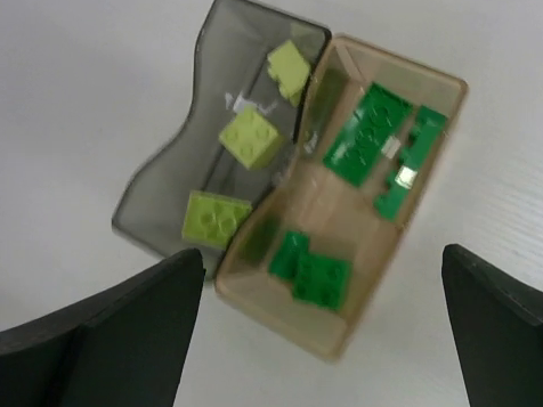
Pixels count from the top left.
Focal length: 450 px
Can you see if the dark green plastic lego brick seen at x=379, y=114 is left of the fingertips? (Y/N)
N

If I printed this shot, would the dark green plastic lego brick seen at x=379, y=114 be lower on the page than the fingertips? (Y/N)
N.

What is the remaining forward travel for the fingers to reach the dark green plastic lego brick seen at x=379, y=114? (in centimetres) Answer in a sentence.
Along where the gripper points, the separation between its tips and the dark green plastic lego brick seen at x=379, y=114 is 14.7 cm.

